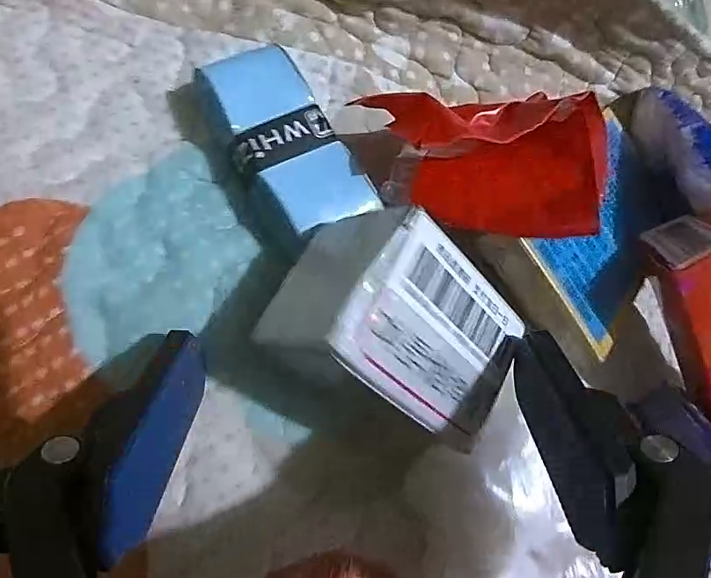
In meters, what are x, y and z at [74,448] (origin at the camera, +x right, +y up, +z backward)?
(-0.044, -0.027, -0.075)

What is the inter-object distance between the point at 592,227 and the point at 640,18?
94 millimetres

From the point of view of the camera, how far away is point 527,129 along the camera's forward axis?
0.142 m

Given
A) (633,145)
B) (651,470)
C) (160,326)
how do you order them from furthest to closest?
(633,145) → (160,326) → (651,470)

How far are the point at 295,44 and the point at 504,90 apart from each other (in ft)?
0.254

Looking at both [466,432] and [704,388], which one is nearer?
[466,432]

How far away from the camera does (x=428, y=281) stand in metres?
0.103

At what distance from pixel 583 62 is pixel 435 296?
138 mm

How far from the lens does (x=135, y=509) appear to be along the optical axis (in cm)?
7.6

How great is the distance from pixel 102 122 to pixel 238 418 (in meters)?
0.089

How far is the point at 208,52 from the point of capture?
147mm

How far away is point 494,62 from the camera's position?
0.578ft

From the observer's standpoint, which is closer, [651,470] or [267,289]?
[651,470]

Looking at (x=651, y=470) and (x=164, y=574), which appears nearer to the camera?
(x=651, y=470)

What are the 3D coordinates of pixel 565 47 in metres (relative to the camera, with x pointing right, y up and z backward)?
(0.080, 0.089, -0.177)

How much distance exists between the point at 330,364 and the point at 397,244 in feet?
0.086

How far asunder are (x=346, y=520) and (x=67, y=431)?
0.076 m

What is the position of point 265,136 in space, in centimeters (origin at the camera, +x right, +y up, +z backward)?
(-2.3, 3.9, -13.3)

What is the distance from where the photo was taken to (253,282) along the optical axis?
140 mm

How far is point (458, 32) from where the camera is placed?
170 millimetres

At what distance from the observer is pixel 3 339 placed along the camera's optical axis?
4.60 inches

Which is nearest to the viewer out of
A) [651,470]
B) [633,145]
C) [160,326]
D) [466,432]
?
[651,470]

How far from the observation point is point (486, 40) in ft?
0.566
